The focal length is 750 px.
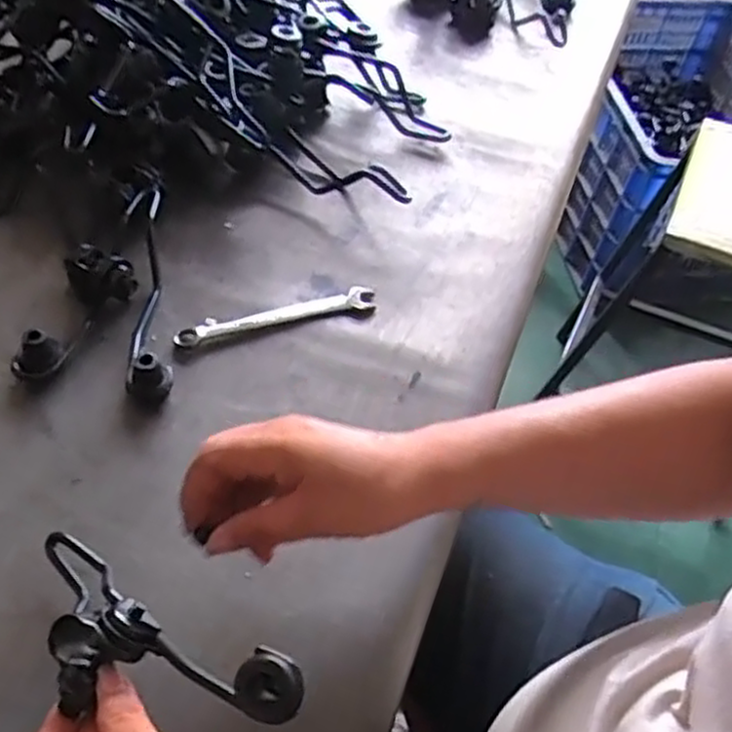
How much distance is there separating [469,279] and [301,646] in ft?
1.15

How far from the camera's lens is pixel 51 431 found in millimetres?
520

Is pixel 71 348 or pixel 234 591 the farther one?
pixel 71 348

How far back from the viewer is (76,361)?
565mm

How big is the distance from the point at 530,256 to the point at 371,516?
361 mm

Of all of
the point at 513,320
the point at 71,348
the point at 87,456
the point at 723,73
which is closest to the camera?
the point at 87,456

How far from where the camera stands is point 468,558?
59.3cm

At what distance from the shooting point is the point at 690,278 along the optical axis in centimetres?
166.6

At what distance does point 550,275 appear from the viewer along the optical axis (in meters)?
1.68

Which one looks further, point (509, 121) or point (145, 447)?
point (509, 121)

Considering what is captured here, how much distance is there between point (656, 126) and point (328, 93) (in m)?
1.17

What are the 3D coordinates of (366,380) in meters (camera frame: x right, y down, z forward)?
(0.000, 0.013, 0.578)

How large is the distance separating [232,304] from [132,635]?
31.9 cm

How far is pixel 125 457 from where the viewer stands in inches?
20.27

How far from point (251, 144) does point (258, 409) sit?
0.867ft

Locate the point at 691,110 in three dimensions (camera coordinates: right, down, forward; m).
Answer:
(0.718, -0.558, 1.813)

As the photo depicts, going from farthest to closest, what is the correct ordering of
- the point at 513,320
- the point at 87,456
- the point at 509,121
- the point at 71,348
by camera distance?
the point at 509,121, the point at 513,320, the point at 71,348, the point at 87,456

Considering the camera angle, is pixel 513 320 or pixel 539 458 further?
pixel 513 320

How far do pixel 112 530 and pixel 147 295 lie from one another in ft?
0.70

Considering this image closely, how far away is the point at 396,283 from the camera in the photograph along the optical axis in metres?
0.65

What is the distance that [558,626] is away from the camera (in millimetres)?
552

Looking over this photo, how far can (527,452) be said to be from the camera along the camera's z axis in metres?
0.42

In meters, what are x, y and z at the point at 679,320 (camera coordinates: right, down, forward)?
(0.584, -0.079, 1.476)
